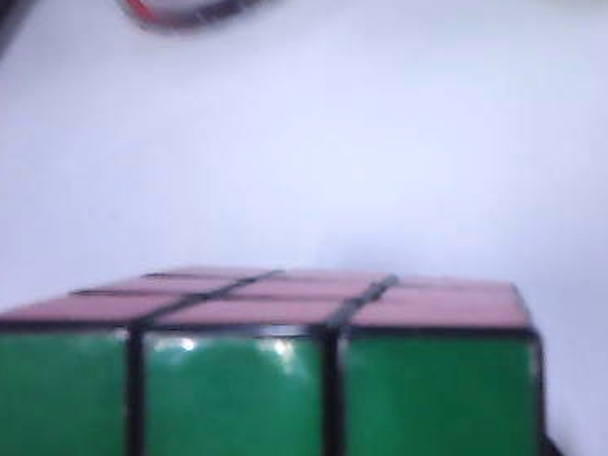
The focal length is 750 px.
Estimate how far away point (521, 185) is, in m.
0.176
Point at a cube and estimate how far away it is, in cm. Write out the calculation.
Pixel: (441, 377)
Edges: (344, 416), (541, 416)
Apparent size = 541 - 344 = 197 px
True size: about 1.8 cm
Distance = focal length * true size / apparent size = 750 * 1.8 / 197 = 6.9 cm
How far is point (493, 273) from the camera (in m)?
0.163
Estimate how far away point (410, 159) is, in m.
0.190
